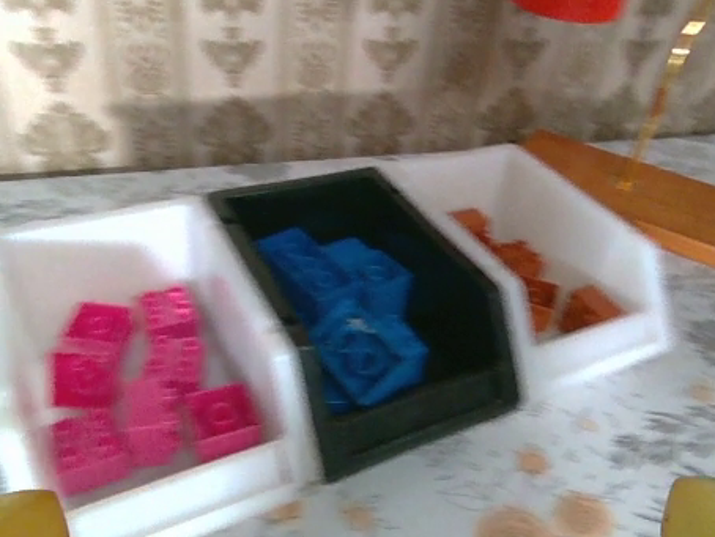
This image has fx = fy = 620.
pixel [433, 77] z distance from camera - 59 centimetres
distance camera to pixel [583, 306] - 40 centimetres
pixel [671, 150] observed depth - 69 centimetres
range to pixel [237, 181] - 54 centimetres
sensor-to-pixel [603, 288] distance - 41 centimetres
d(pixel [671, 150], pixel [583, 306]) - 39 centimetres
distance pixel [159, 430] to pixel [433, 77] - 43 centimetres
